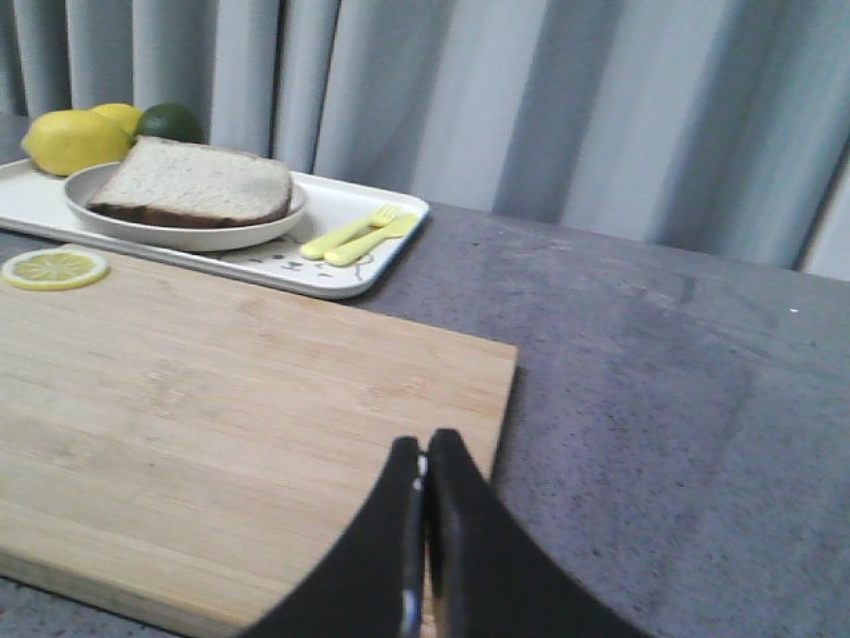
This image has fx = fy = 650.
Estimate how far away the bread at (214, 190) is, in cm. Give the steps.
True size: about 13.5 cm
Endpoints: (114, 175), (288, 201)
Size in pixels = sqrt((288 - 114)^2 + (201 - 175)^2) = 176 px
Distance = focal length * true size / size in pixels = 650 * 13.5 / 176 = 49.9 cm
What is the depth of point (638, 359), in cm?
46.1
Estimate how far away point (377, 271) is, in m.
0.507
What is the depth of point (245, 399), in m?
0.328
